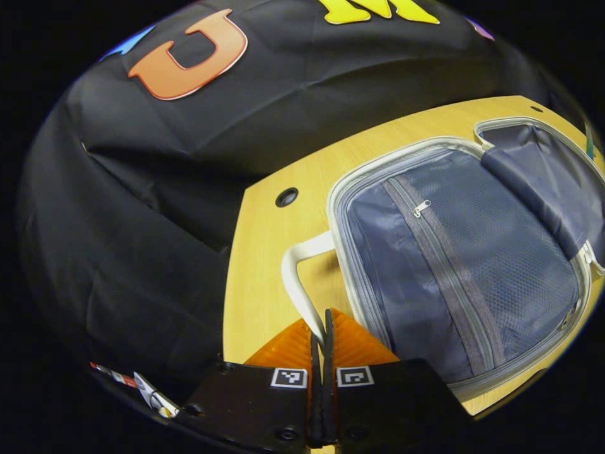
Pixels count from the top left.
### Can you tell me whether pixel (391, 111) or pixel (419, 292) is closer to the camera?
Pixel (419, 292).

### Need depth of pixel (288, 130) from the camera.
16.4 inches.

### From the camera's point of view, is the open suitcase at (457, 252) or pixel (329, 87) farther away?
Pixel (329, 87).

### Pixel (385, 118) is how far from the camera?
15.5 inches.

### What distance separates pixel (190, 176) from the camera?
18.2 inches.

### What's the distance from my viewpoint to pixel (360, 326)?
4.3 inches.

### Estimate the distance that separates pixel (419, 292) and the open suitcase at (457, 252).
2.2 inches.

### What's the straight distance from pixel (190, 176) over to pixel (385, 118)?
20.7 inches.

